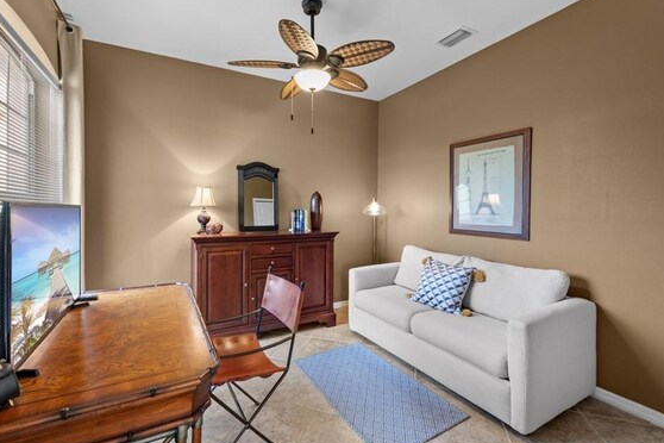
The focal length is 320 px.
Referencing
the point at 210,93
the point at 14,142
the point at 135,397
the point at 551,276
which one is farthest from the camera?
the point at 210,93

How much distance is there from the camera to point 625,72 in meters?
2.28

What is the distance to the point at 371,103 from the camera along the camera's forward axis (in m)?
4.59

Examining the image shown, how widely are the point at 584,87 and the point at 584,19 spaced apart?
0.50 meters

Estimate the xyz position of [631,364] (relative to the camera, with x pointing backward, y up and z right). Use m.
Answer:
(-2.23, -0.98, 2.04)

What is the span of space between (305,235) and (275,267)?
475 mm

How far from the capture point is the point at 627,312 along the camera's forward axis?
7.38 feet

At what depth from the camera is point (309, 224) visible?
394 cm

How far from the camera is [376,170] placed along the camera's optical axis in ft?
15.3

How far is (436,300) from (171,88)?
11.0 ft

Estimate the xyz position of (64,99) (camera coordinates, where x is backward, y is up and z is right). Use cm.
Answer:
(-252, 99, -219)

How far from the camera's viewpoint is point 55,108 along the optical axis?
2.48 m

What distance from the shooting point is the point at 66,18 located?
258 cm

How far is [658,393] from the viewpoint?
2106 millimetres

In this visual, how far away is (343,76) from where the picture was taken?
2.58 meters

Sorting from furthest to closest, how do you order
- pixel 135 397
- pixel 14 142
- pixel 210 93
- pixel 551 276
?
pixel 210 93 → pixel 551 276 → pixel 14 142 → pixel 135 397

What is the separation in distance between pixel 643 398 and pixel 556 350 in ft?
2.55

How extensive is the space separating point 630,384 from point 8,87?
174 inches

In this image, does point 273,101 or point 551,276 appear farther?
point 273,101

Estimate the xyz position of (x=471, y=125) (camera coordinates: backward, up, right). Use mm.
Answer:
(-3318, 977, 1420)

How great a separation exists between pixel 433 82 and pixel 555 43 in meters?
1.28

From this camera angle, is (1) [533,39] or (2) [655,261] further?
(1) [533,39]
